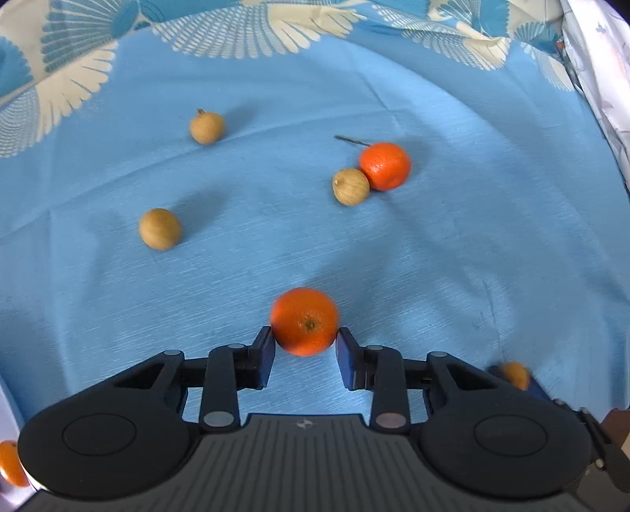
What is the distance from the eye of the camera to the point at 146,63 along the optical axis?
0.737 feet

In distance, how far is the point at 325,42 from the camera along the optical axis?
0.251 metres

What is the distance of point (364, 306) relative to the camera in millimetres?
175

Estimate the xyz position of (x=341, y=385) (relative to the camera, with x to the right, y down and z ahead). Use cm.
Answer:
(1.9, 6.9, 15.7)

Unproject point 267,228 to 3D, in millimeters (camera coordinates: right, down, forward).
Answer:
(-26, -23, 187)

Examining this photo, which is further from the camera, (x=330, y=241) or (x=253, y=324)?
(x=330, y=241)

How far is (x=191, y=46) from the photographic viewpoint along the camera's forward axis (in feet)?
0.775

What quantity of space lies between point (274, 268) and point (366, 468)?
142 mm

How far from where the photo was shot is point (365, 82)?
240 millimetres

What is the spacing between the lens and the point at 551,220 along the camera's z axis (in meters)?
0.207

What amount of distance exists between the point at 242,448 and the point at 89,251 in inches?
7.52

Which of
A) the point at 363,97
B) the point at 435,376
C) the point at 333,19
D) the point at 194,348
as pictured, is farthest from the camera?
the point at 333,19

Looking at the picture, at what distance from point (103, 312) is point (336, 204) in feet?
0.574

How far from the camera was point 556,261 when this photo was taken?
0.204 m

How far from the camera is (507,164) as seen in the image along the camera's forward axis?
8.45 inches

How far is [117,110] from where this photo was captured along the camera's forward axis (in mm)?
208

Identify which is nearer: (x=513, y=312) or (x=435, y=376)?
(x=435, y=376)

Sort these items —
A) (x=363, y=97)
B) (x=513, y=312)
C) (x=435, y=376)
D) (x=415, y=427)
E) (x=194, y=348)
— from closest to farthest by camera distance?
(x=415, y=427) < (x=435, y=376) < (x=194, y=348) < (x=513, y=312) < (x=363, y=97)

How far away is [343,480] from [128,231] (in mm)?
197

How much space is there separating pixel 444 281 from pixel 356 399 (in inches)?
3.87

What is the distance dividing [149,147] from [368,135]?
179mm

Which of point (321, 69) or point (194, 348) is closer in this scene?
point (194, 348)

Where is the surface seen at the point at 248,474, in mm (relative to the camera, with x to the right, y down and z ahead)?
(-11, 39, 44)
